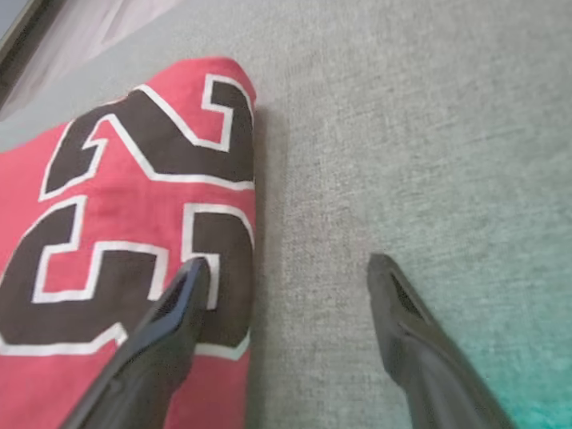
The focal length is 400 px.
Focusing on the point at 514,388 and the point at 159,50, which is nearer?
the point at 514,388

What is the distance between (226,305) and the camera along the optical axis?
3.82 inches

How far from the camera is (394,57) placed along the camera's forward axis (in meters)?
0.130

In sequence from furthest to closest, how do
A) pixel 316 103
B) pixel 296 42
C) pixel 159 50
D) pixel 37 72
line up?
pixel 37 72 > pixel 159 50 > pixel 296 42 > pixel 316 103

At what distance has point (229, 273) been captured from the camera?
100 mm

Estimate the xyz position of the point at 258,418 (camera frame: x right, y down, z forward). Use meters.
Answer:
(-0.007, 0.051, 0.095)

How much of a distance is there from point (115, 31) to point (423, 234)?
184.0cm

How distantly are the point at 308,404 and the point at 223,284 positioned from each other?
0.035 m

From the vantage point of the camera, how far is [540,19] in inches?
4.33

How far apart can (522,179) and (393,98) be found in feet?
0.152

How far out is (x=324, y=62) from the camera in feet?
0.481

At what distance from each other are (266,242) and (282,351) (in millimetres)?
33

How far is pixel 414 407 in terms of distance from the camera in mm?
73

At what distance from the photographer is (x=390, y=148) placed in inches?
4.44

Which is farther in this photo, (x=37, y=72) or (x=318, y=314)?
(x=37, y=72)

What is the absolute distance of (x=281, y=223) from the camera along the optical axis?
0.119 m

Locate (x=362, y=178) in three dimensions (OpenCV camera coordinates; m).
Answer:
(0.022, -0.010, 0.113)

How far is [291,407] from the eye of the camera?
92 millimetres

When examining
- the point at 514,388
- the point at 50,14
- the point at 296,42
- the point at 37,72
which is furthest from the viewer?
the point at 50,14

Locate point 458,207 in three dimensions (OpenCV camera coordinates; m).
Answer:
(0.041, -0.002, 0.095)

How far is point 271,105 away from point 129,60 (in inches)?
6.66

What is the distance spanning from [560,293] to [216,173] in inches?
3.39

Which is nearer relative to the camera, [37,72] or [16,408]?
[16,408]
